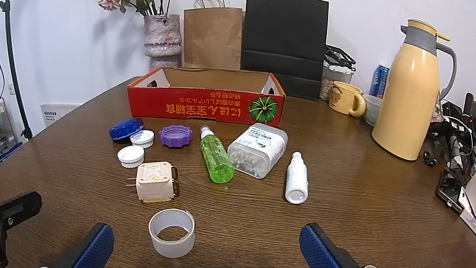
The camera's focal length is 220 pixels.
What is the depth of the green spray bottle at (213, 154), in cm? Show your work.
Physical size: about 3.1 cm
Edges: (204, 159), (224, 149)
Size in pixels = sqrt((224 - 204)^2 + (159 - 149)^2) = 22 px
Distance = focal length * physical size / size in pixels = 220 * 3.1 / 22 = 31.0 cm
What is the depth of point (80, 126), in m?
0.445
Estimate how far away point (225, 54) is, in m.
0.672
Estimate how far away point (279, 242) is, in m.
0.216
